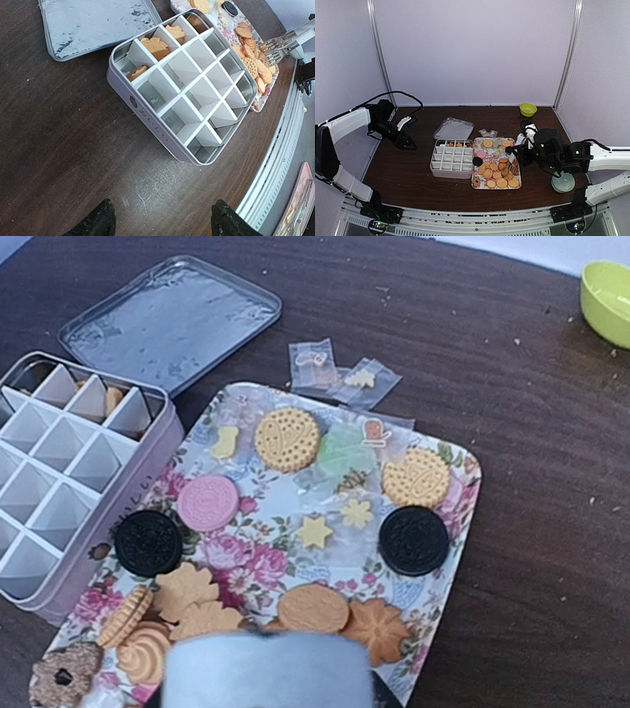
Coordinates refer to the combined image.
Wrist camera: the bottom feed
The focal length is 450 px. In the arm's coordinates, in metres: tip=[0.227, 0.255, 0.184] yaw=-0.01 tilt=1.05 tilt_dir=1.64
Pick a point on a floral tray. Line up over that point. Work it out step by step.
Floral tray: at (470, 483)
Spot straight below the gripper: (272, 691)
Offset right in the image ≈ 0.116 m
Offset up in the image ≈ 0.142 m
Image right, in the arm's axes = (cos(yaw), sin(yaw)) = (cos(-0.01), sin(-0.01)) = (1.000, -0.010)
Image up, in the arm's axes = (-sin(yaw), cos(yaw)) = (0.010, 1.000)
Move = offset right × image right + offset up × image up = 0.116 × (1.000, -0.010) + 0.142 × (0.010, 1.000) = (0.117, 0.141) m
Goal = tip + move = (0.227, 0.255) + (0.117, 0.141) = (0.344, 0.396) m
Distance to move = √(0.117² + 0.141²) = 0.183 m
Lined up already (within 0.02 m)? 0.183 ≥ 0.02, so no
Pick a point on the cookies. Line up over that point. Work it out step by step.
Cookies: at (312, 606)
Spot straight below the gripper: (272, 691)
Offset right in the image ≈ 0.001 m
Offset up in the image ≈ 0.067 m
Image right, in the arm's axes = (cos(yaw), sin(yaw)) = (cos(-0.01), sin(-0.01)) = (1.000, -0.010)
Image up, in the arm's axes = (-sin(yaw), cos(yaw)) = (0.010, 1.000)
Move = offset right × image right + offset up × image up = 0.001 × (1.000, -0.010) + 0.067 × (0.010, 1.000) = (0.002, 0.067) m
Goal = tip + move = (0.227, 0.255) + (0.002, 0.067) = (0.229, 0.322) m
Distance to move = √(0.002² + 0.067²) = 0.067 m
Lined up already (within 0.02 m)? 0.067 ≥ 0.02, so no
